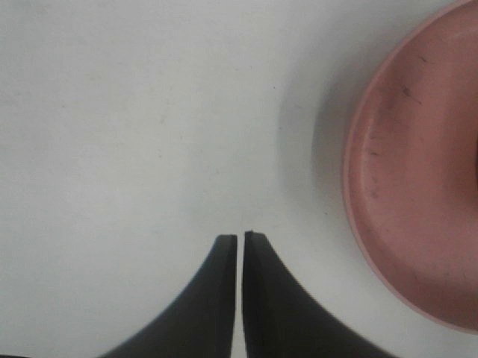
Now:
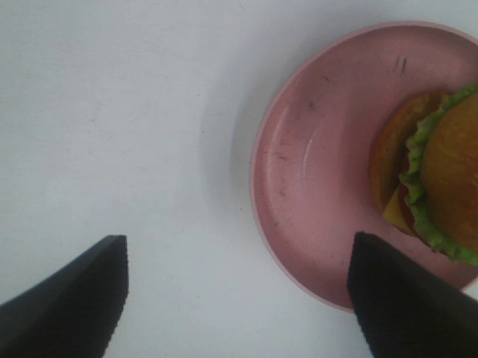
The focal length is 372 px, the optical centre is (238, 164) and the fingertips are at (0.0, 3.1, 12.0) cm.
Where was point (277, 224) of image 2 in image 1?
[370, 231]
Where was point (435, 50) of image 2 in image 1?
out of view
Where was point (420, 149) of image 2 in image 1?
out of view
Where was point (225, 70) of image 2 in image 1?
[303, 57]
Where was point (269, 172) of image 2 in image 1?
[361, 171]
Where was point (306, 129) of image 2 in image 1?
[401, 119]
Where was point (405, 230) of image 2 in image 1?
out of view
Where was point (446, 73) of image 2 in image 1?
out of view
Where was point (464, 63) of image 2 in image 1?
out of view
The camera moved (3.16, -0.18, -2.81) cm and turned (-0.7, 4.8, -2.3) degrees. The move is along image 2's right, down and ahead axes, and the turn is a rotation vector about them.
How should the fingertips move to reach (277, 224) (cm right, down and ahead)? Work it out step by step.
Match in image 1: (370, 231)
Lens distortion: small
Without the rotation = (370, 231) rotated by (0.7, -4.8, 2.3) degrees = (333, 229)
Shift in x = 333 − 277 = 56 px
Pixels from centre = 333 − 238 = 95 px
Depth = (focal length × move right − pixels from centre × move ahead) ÷ shift = (372 × 3.16 − 95 × (-2.81)) ÷ 56 = (1175.52 − (-266.95)) ÷ 56 = 1442.47 ÷ 56 = 25.8 cm
Right of the camera = (x − centre x) × depth ÷ focal length = (277 − 238) × 25.8 ÷ 372 = 2.7 cm
Down from the camera = (y − centre y) × depth ÷ focal length = (224 − 164) × 25.8 ÷ 372 = 4.2 cm
Offset = (right, down, depth) − fingertips = (2.7, 4.2, 25.8) − (0.0, 3.1, 12.0) = (2.7, 1.1, 13.8) cm
Is that point where the fingertips would close? no
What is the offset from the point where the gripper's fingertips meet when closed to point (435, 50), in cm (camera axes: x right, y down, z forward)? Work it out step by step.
Match in image 1: out of view, so can't triangulate
Estimated depth ≈ 25.5 cm
Right of the camera ≈ 13.3 cm
Down from the camera ≈ -7.7 cm
Offset = (right, down, depth) − fingertips = (13.3, -7.7, 25.5) − (0.0, 3.1, 12.0) = (13.3, -10.8, 13.5) cm
Is that point where the fingertips would close? no
